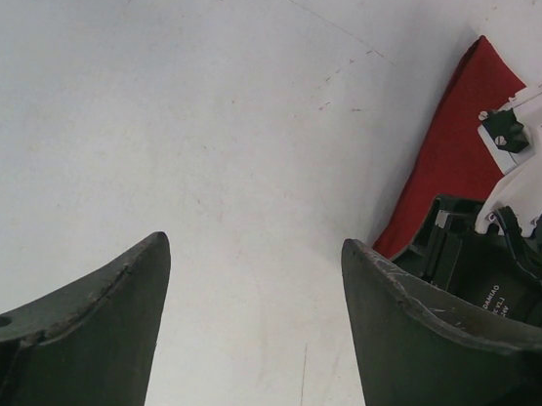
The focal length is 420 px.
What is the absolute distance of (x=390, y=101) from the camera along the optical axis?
347 mm

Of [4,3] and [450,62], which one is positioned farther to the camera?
[450,62]

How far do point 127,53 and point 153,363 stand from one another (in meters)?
0.203

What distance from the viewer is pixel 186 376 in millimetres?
292

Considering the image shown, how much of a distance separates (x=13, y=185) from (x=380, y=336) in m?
0.221

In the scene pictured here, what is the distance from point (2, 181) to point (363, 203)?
255 millimetres

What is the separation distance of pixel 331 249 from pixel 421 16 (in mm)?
210

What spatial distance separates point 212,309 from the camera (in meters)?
0.296

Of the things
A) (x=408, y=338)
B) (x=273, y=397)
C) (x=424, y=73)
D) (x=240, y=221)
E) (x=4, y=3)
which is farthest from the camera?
(x=424, y=73)

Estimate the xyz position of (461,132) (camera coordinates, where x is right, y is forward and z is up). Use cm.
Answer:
(17.0, 37.8, 6.3)

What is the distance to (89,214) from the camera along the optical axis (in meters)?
0.253

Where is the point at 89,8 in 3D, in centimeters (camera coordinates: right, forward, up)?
(-10.7, 24.2, 11.5)

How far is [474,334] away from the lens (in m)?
0.069

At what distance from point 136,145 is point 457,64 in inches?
11.41

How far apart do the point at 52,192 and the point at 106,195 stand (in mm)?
31

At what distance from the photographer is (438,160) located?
371 mm

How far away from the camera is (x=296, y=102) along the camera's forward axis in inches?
12.16

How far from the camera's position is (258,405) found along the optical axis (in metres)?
0.321

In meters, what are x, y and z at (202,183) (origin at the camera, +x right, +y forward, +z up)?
(-0.047, 0.283, 0.013)

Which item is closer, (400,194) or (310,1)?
(310,1)

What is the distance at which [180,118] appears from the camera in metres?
0.272

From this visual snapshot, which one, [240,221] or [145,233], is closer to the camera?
[145,233]

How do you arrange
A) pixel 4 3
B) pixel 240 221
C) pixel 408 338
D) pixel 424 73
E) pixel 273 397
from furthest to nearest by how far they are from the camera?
pixel 424 73 → pixel 273 397 → pixel 240 221 → pixel 4 3 → pixel 408 338
